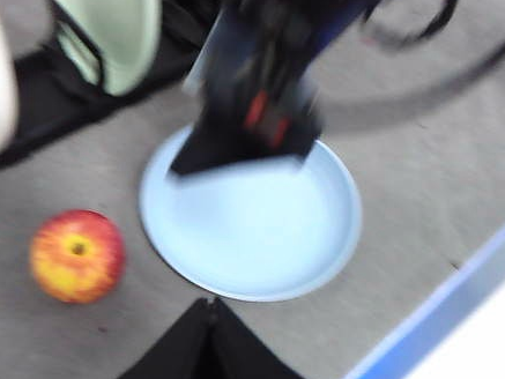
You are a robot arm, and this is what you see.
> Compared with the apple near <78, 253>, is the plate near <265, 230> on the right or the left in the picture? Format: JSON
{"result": "right"}
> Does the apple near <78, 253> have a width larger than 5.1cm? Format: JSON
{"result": true}
